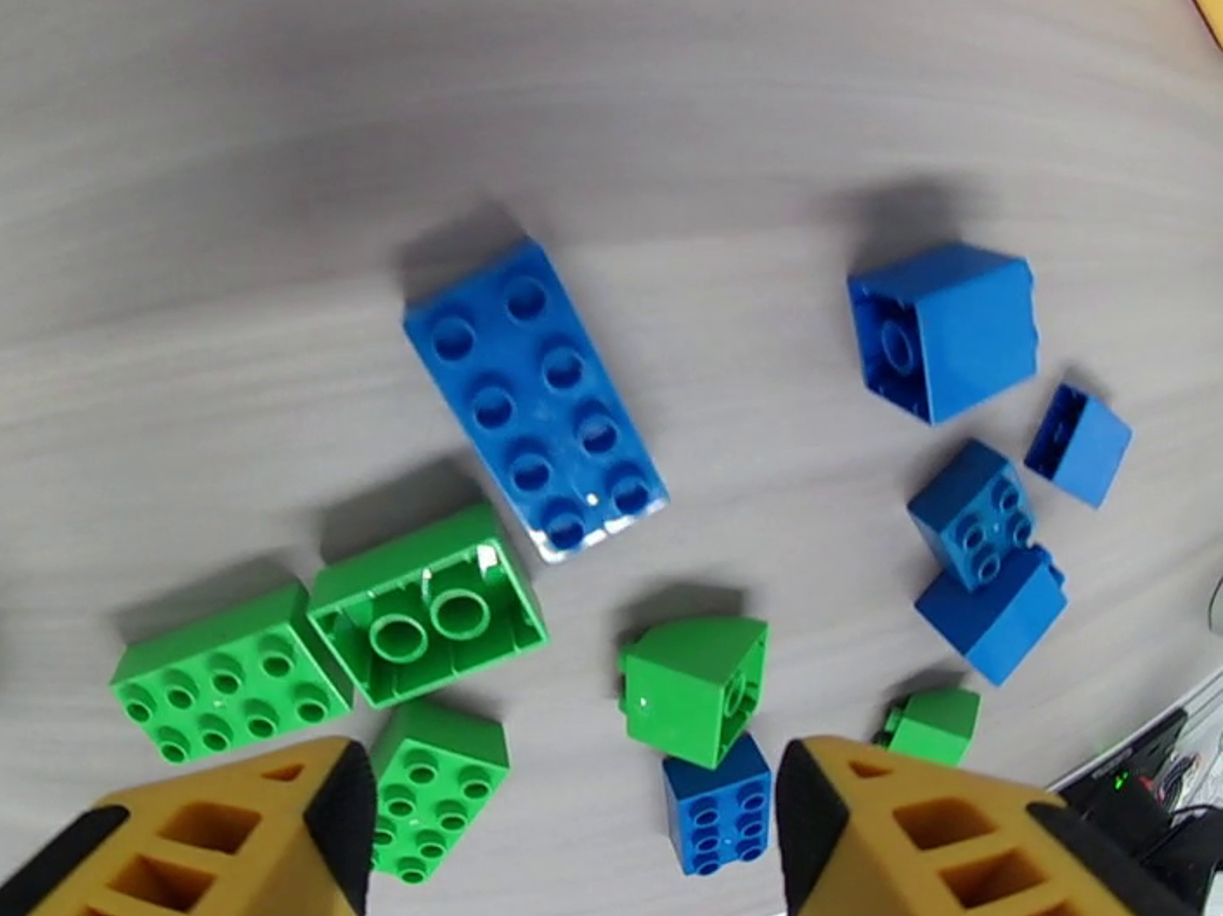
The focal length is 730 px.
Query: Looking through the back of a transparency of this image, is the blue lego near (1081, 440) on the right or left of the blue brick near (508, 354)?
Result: left
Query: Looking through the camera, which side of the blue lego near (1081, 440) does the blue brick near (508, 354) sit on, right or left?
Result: left
